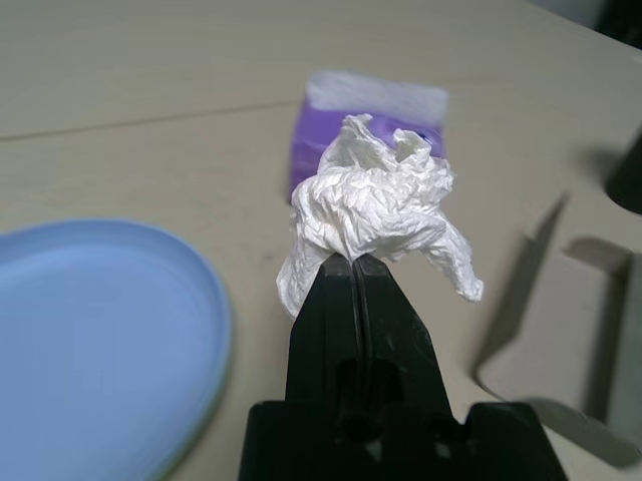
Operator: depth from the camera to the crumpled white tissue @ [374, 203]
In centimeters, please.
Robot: 12.2cm
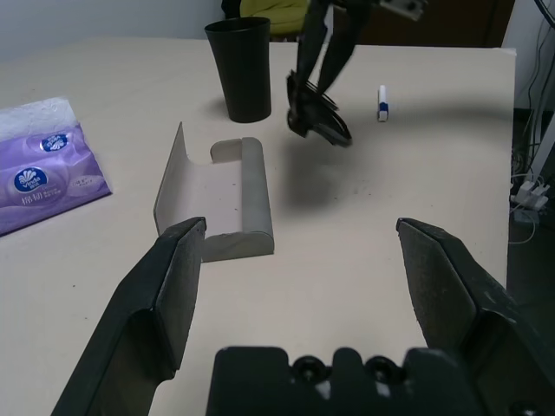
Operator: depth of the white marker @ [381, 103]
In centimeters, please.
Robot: 44.4cm
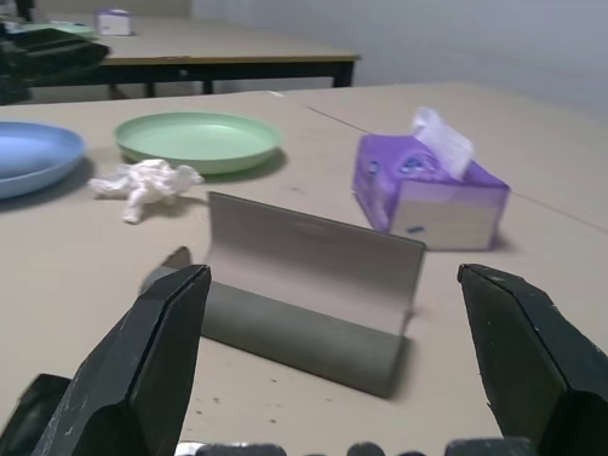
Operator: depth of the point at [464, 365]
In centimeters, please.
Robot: 27.9cm
